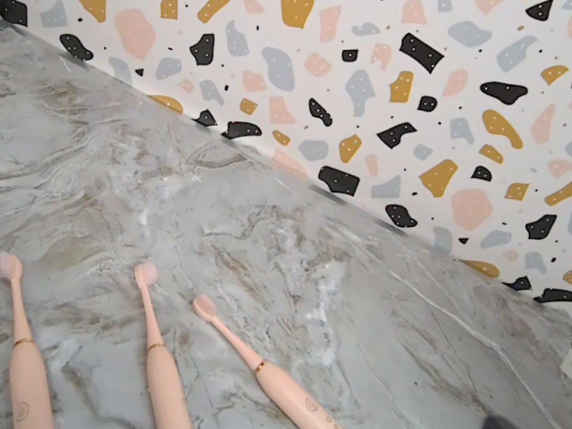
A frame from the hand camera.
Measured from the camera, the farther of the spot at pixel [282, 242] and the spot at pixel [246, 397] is the spot at pixel [282, 242].
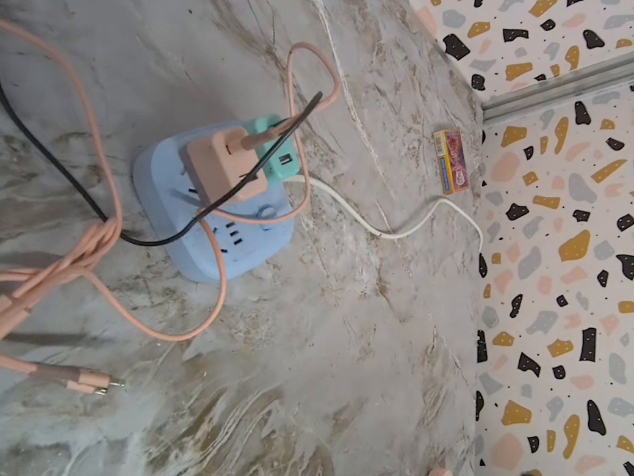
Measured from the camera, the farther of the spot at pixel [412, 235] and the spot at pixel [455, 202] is the spot at pixel [455, 202].
